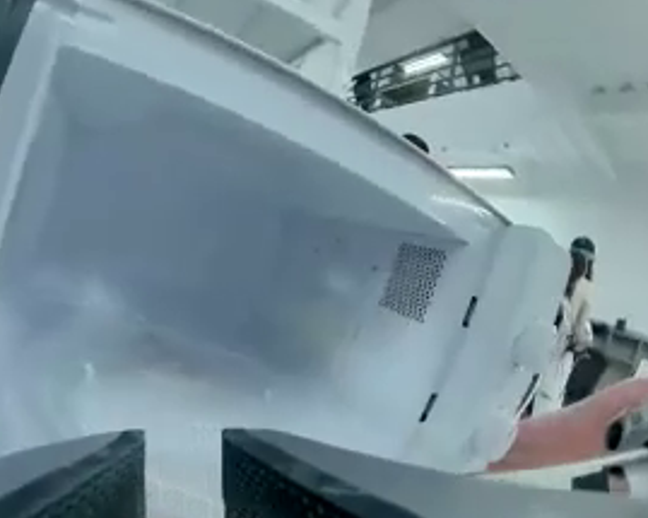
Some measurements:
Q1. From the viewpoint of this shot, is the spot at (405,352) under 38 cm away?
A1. yes

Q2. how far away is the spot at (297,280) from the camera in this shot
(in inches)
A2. The depth is 16 in.

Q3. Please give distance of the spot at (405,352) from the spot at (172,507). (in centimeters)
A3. About 20 cm.

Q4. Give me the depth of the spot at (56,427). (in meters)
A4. The depth is 0.13 m.

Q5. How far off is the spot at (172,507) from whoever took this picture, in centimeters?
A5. Close to 18 cm.

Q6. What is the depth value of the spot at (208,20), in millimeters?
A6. The camera is 945 mm from the spot at (208,20).

